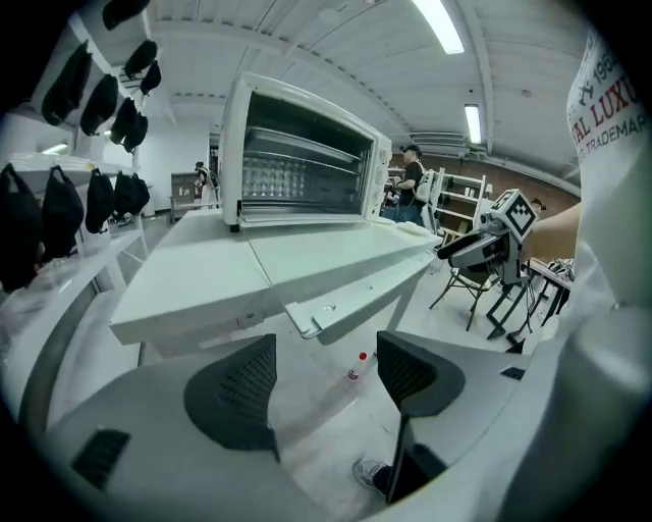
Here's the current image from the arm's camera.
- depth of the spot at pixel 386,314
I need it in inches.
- The spot at pixel 386,314 appears at a camera distance of 47.5 inches.
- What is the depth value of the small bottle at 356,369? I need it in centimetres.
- Looking through the camera, the small bottle at 356,369 is about 63.5 centimetres away.
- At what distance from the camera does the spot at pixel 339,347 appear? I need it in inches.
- Looking through the camera, the spot at pixel 339,347 is about 34.5 inches away.
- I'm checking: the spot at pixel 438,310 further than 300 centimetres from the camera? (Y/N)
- N
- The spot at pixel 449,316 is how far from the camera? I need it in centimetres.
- The spot at pixel 449,316 is at a depth of 127.6 centimetres.
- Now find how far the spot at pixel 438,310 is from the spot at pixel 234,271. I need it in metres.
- The distance separating the spot at pixel 234,271 and the spot at pixel 438,310 is roughly 1.818 metres.
